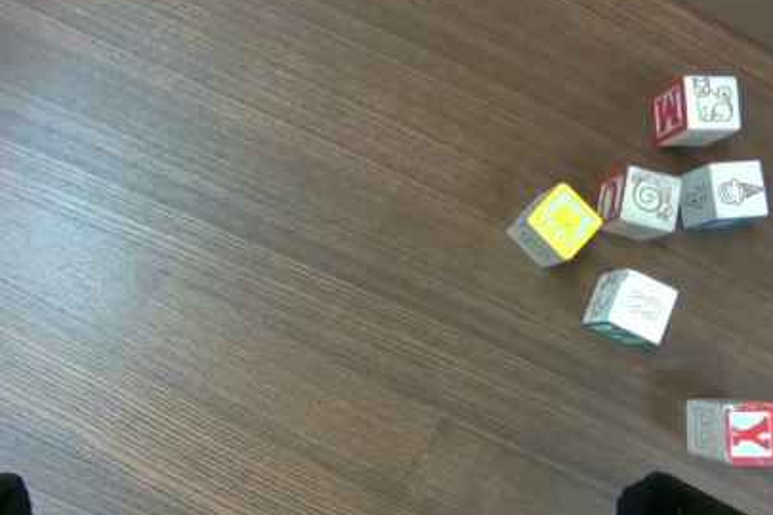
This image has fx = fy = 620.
[request] how much left or right till im lined up with the pale wooden cube at (731, 426)
Report lengths in mm.
[reply] Right: 199 mm.
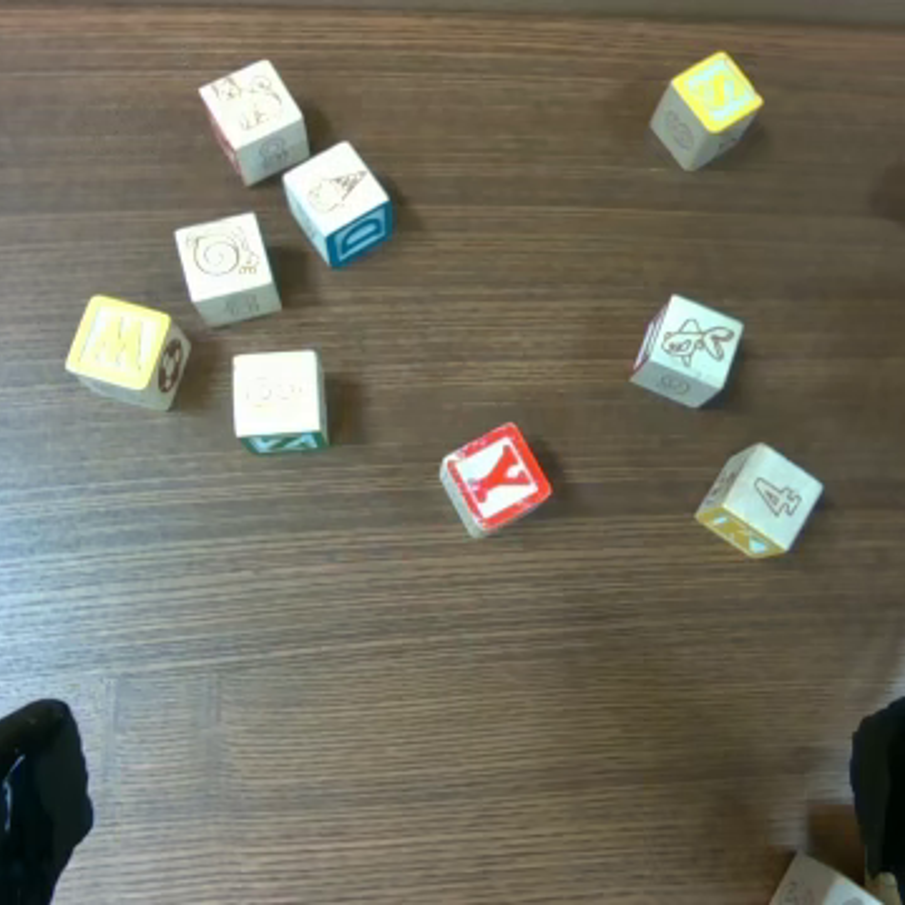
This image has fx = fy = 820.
[request] how much left or right till im lined up with the plain cube at (340, 202)
Report lengths in mm.
[reply] Left: 55 mm.
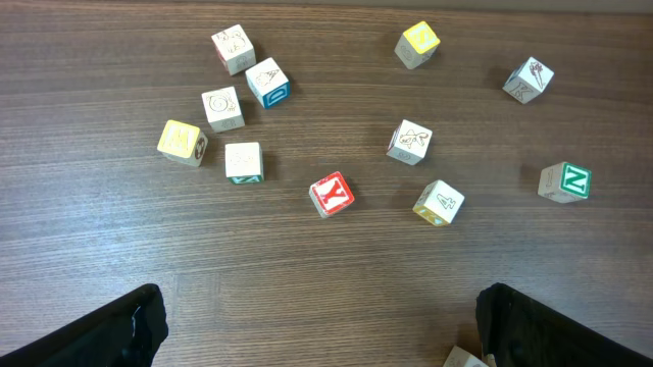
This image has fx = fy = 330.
[request] how much left or right till im lined up with the pale wooden cube at (529, 80)
Report lengths in mm.
[reply] Right: 208 mm.
